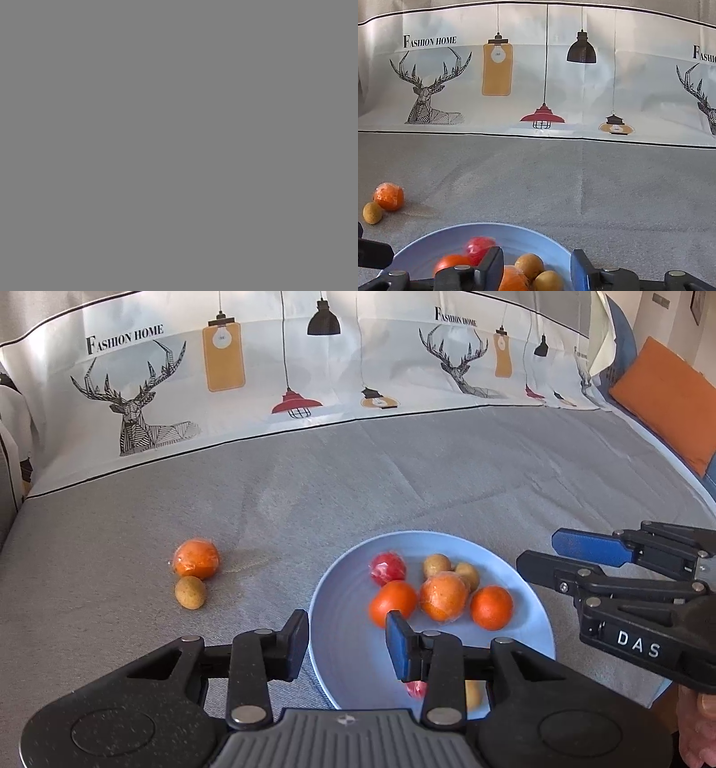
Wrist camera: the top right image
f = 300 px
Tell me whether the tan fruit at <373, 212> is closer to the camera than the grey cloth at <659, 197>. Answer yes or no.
yes

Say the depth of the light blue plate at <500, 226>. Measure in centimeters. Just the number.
29

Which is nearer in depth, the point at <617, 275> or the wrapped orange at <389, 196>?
point at <617, 275>

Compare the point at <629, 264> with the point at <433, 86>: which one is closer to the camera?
point at <629, 264>

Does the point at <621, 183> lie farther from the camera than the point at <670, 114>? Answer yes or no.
no

